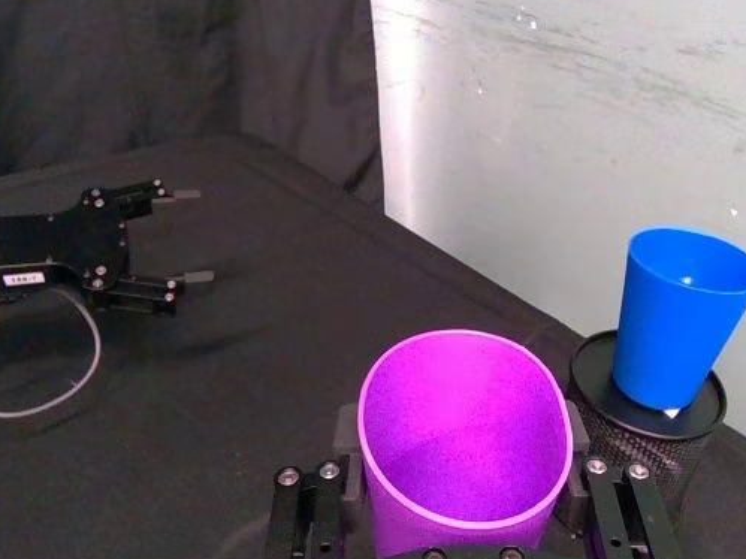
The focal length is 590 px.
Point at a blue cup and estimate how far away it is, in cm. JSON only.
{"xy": [689, 290], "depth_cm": 26.4}
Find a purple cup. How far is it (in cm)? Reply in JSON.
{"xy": [464, 414], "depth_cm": 17.1}
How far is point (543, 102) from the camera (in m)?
0.804
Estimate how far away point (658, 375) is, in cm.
29.7
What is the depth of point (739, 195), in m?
0.633
